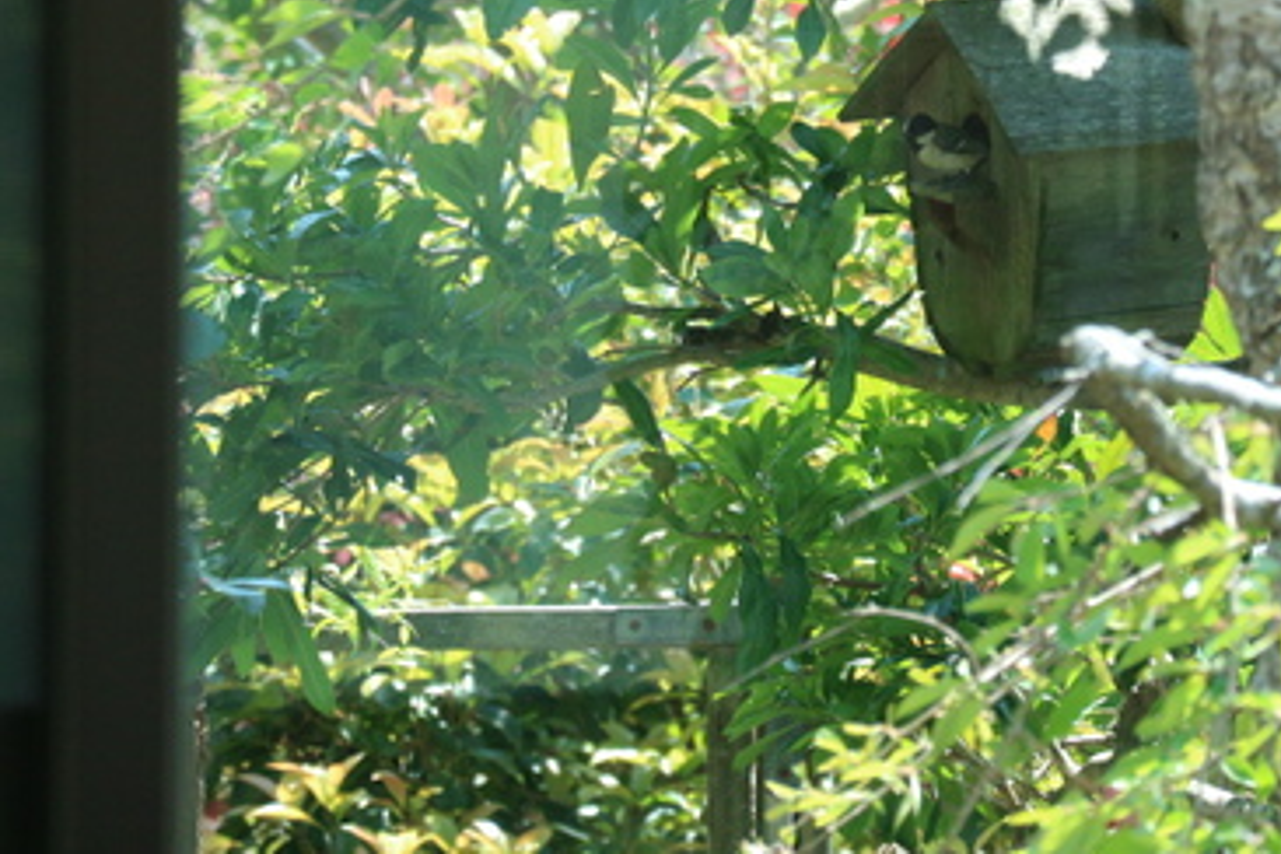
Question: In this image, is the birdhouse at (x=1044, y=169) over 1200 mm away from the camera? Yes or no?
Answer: Yes

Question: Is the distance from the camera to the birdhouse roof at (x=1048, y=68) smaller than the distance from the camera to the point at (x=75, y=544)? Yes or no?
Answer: No

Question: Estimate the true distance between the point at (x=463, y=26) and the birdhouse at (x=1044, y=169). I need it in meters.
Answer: About 0.474 m apart.

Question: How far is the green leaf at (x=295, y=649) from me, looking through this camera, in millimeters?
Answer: I'd say 2178 mm.

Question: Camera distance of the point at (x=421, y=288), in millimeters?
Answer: The depth is 2180 mm.

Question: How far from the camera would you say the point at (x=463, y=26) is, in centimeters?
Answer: The point at (x=463, y=26) sits about 231.2 cm away.

